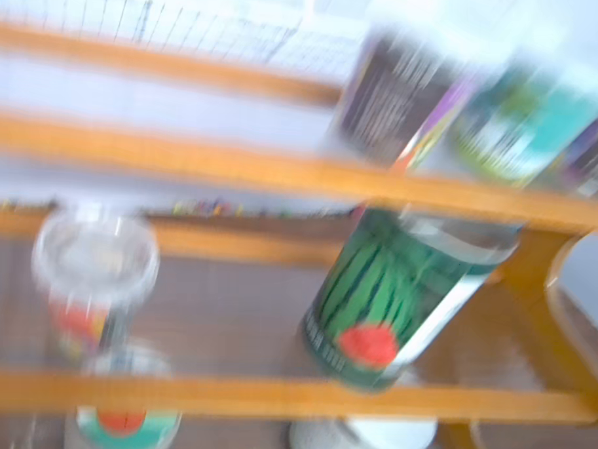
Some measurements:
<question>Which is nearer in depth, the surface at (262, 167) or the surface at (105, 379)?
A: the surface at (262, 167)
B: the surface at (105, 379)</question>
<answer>A</answer>
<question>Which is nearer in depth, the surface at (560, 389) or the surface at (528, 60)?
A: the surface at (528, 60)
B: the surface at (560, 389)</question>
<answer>A</answer>
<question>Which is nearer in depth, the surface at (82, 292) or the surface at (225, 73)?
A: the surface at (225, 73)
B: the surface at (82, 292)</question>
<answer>B</answer>
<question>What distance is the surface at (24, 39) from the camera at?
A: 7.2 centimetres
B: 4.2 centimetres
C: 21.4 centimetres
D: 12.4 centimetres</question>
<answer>C</answer>
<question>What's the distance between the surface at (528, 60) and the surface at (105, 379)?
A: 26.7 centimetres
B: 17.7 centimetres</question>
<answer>A</answer>
